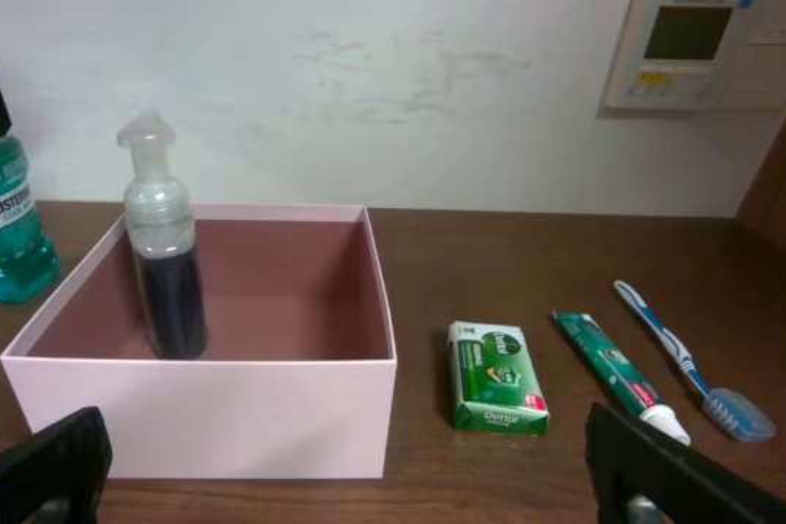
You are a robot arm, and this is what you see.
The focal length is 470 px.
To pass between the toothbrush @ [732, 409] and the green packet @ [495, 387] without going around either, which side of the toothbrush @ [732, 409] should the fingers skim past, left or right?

Left

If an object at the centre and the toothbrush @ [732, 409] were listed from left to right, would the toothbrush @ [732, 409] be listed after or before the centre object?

After

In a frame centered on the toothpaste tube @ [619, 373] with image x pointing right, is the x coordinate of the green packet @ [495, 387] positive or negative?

Negative

